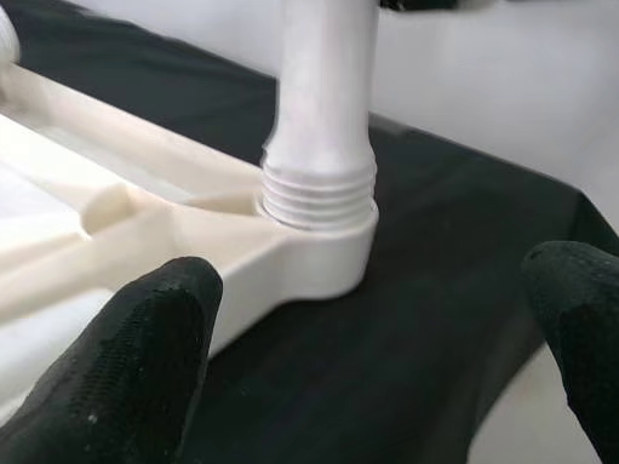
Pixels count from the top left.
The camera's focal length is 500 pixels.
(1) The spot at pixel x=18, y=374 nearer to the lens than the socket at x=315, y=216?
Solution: Yes
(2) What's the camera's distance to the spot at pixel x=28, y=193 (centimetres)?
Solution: The spot at pixel x=28, y=193 sits about 26.4 cm away.
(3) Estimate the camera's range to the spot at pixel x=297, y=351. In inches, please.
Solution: I'd estimate 8.1 in.
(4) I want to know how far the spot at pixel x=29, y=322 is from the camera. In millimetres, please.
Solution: Roughly 161 mm.
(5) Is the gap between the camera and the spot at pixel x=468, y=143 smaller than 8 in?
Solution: No
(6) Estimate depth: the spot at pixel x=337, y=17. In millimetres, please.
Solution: About 181 mm.
